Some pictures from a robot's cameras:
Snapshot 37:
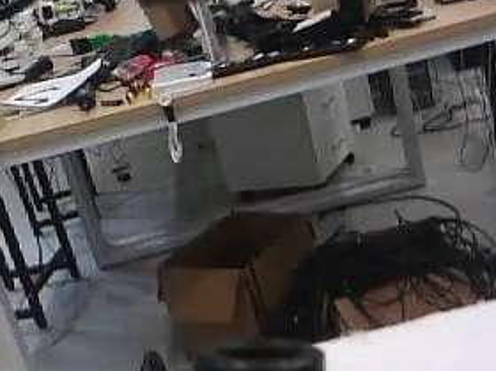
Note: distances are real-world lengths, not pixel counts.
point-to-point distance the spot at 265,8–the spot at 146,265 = 3.4 ft
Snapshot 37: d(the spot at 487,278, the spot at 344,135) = 3.9 ft
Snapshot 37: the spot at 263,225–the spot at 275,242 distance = 0.6 ft
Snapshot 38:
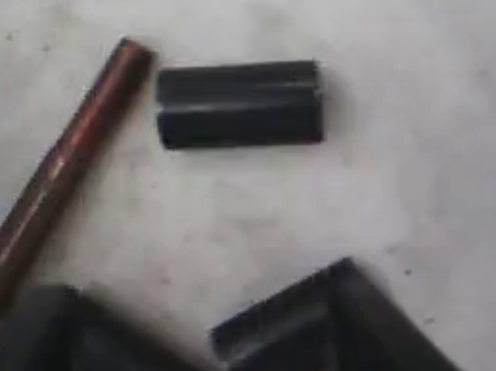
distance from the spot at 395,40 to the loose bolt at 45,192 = 0.3 ft
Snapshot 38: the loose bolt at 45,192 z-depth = 0.7 ft
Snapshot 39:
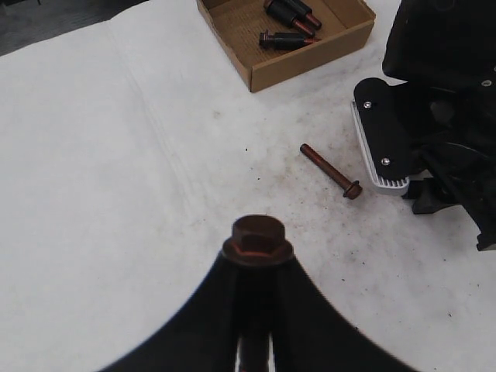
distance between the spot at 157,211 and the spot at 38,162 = 0.4 ft
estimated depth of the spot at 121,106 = 1.4 ft
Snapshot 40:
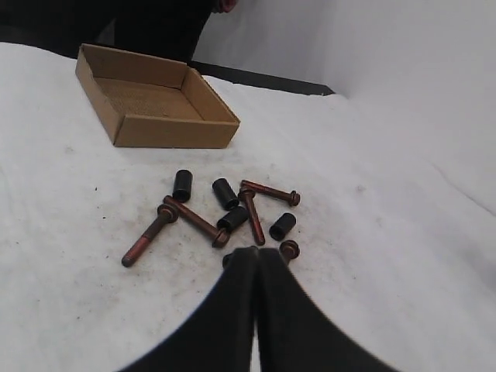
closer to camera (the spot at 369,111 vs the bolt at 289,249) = the bolt at 289,249
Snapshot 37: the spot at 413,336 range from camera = 2.2 ft
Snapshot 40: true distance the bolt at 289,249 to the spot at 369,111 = 2.1 ft
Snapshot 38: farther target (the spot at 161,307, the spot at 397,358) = the spot at 161,307
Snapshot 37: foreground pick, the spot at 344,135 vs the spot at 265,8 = the spot at 265,8
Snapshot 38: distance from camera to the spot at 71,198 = 0.7 ft
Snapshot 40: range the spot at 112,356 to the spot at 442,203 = 2.0 ft
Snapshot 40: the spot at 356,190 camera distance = 1.9 ft
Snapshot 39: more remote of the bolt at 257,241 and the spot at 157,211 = the spot at 157,211
